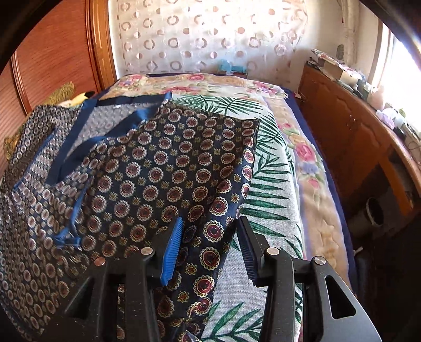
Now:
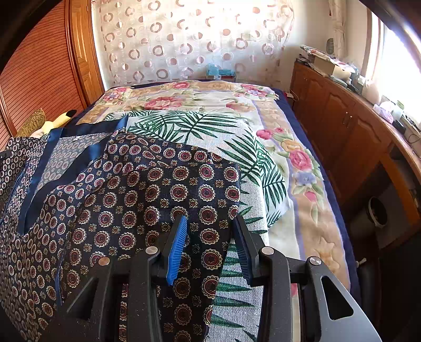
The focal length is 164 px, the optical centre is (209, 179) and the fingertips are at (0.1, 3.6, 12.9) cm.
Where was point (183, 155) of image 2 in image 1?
[228, 122]
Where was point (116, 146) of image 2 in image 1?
[168, 110]
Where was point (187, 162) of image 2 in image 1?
[232, 128]
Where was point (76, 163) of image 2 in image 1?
[125, 123]
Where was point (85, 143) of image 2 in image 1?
[129, 110]
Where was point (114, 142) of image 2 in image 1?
[165, 108]
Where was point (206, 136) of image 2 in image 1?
[240, 112]
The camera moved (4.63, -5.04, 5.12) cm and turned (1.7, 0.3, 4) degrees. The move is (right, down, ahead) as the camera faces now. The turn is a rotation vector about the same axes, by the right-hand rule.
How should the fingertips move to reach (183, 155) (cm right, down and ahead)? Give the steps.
Same point in image 1: (228, 122)
Lens distortion: small
Corrected for the turn = (228, 122) rotated by (-1.7, -0.3, -4) degrees = (223, 126)
Disparity in x = 223 - 183 = 40 px
Pixels from centre = 223 - 209 = 14 px
Depth = (focal length · move right - pixels from centre · move ahead) / disparity = (164 · 4.63 - 14 · 5.12) / 40 = (759.32 - 71.68) / 40 = 687.64 / 40 = 17.2 cm
Right of the camera = (x - centre x) · depth / focal length = (183 - 209) · 17.2 / 164 = -2.7 cm
Down from the camera = (y - centre y) · depth / focal length = (155 - 179) · 17.2 / 164 = -2.5 cm
Offset = (right, down, depth) - fingertips = (-2.7, -2.5, 17.2) - (0.1, 3.6, 12.9) = (-2.8, -6.1, 4.3) cm
If I closed now, would that point be between the fingertips? no
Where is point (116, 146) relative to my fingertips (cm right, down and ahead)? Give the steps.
Same point in image 1: (168, 110)
Lens distortion: too large to triangulate
Depth ≈ 17.6 cm
Right of the camera ≈ -11.6 cm
Down from the camera ≈ -4.2 cm
Offset = (right, down, depth) - fingertips = (-11.6, -4.2, 17.6) - (0.1, 3.6, 12.9) = (-11.7, -7.8, 4.7) cm
If I closed now, would that point be between the fingertips? no
